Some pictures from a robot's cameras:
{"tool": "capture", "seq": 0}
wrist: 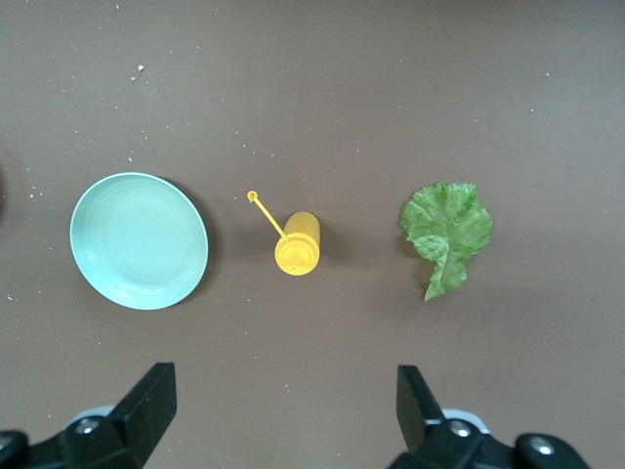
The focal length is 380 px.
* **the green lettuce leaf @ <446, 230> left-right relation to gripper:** Right
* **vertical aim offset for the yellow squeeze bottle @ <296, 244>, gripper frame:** Up by 2.4 centimetres
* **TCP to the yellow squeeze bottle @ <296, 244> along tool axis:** 23.3 centimetres
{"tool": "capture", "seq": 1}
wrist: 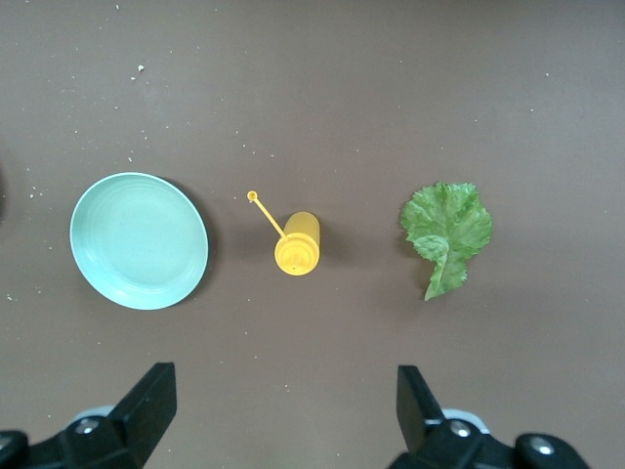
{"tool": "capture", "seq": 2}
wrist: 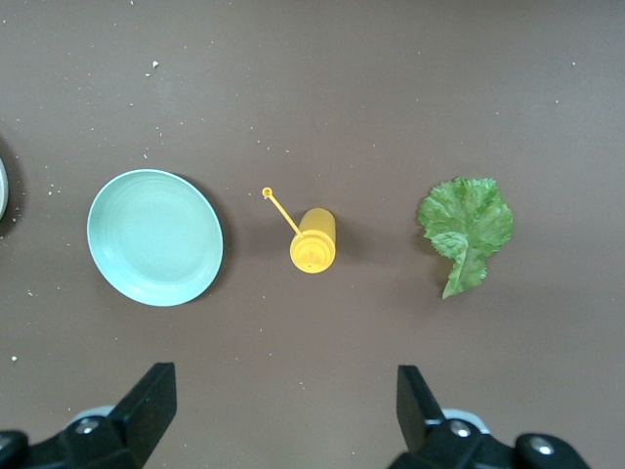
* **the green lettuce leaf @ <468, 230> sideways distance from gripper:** Right by 22.1 centimetres
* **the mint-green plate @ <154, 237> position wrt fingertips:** Left by 21.9 centimetres, up by 1.2 centimetres, forward by 39.2 centimetres
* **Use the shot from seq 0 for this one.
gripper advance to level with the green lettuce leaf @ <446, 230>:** 36.3 centimetres
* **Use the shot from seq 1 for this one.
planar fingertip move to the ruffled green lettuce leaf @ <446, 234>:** Right by 19.7 centimetres, up by 2.1 centimetres
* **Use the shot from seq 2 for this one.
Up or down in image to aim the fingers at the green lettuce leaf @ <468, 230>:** Up
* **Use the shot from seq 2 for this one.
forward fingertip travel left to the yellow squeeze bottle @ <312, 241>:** 22.8 centimetres
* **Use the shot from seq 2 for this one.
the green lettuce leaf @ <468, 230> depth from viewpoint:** 51.0 centimetres
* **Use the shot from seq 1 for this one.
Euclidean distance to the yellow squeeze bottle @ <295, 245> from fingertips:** 23.4 centimetres
